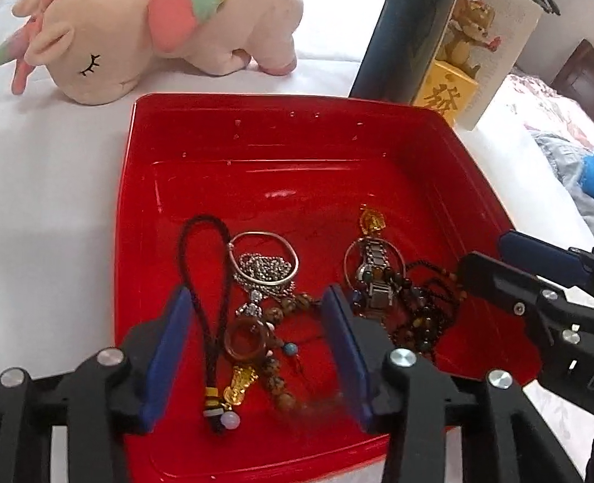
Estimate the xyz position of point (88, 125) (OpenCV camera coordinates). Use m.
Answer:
(-0.185, -0.102, 0.252)

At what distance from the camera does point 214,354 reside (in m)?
0.18

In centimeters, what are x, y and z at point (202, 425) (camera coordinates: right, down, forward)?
(-4.8, 10.2, 16.3)

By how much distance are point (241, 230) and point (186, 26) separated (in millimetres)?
166

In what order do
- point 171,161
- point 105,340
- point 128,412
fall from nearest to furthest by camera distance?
point 128,412 < point 105,340 < point 171,161

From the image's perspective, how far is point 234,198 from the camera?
25.0cm

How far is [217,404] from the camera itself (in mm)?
167

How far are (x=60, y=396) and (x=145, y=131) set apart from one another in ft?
0.63

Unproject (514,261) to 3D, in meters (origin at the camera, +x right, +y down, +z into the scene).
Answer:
(0.128, 0.014, 0.171)

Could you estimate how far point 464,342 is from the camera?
0.762 feet

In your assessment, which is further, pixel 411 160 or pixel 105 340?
pixel 411 160

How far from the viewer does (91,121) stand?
0.26 metres

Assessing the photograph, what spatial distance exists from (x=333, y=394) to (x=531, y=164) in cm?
44.6

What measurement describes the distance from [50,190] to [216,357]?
177mm

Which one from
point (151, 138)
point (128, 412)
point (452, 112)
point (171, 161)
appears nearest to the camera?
point (128, 412)

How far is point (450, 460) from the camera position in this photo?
18.1cm

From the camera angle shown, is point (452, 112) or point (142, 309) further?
point (452, 112)

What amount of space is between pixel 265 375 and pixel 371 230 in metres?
0.13

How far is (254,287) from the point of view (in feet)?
0.69

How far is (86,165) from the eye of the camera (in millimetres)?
230

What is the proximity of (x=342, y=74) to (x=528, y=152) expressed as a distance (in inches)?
12.52

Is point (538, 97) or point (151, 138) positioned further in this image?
point (538, 97)

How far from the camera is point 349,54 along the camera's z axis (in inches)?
17.19
